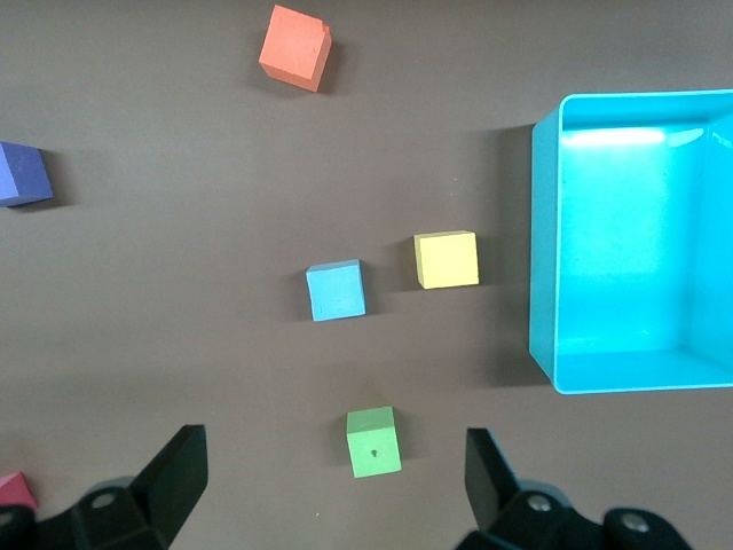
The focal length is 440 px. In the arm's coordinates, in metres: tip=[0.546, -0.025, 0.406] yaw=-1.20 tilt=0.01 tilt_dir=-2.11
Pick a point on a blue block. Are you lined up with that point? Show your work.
Blue block: pixel (335, 283)
Spot straight below the gripper: (354, 291)
Gap right in the picture ≈ -0.022 m
Gap up in the picture ≈ 0.010 m
Picture right, in the arm's axes = (cos(yaw), sin(yaw)) = (cos(-1.20), sin(-1.20)) = (0.362, -0.932)
Picture up, in the arm's axes = (-sin(yaw), cos(yaw)) = (0.932, 0.362)
Move = gap right * picture right + gap up * picture up = -0.022 * (0.362, -0.932) + 0.010 * (0.932, 0.362) = (0.001, 0.024) m
Goal = tip + move = (0.546, -0.025) + (0.001, 0.024) = (0.547, -0.001) m
Length of the move = sqrt(0.001^2 + 0.024^2) = 0.024 m
Lined up (within 0.02 m)? 0.024 >= 0.02, so no
